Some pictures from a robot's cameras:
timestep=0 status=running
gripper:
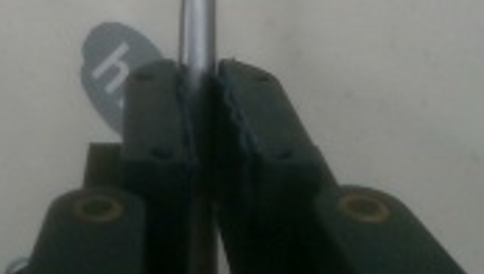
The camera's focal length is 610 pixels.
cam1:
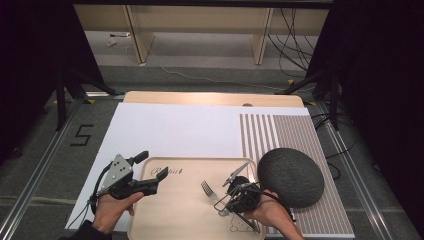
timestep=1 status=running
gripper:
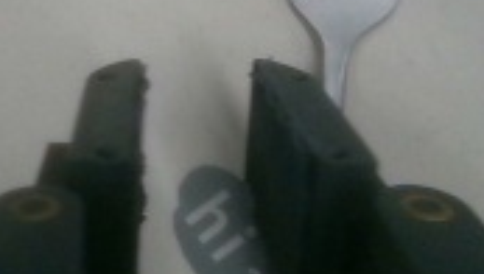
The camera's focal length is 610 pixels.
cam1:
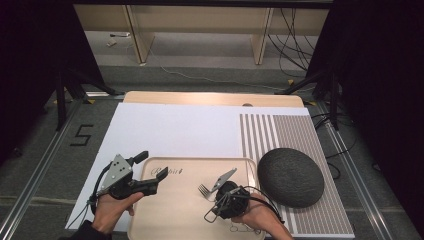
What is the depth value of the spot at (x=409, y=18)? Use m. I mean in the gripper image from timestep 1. 0.128
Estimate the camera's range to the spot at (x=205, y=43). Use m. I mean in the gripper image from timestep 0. 0.095
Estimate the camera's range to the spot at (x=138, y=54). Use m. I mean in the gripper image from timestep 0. 0.129
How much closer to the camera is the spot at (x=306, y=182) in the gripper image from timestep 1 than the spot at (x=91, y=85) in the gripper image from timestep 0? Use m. 0.052
